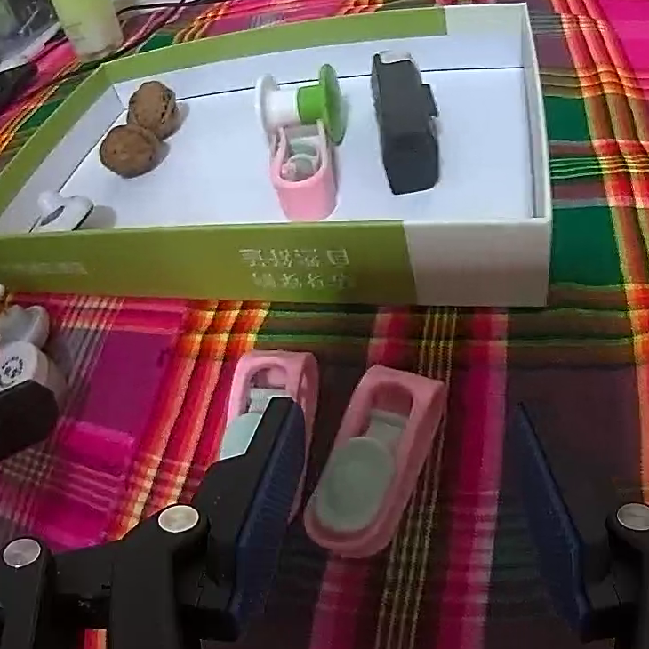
[INFO] the pink clip depth from viewpoint: 11.2 centimetres
[INFO] the green box depth (from camera): 16.2 centimetres
[INFO] the pink clip width estimate: 2.0 centimetres
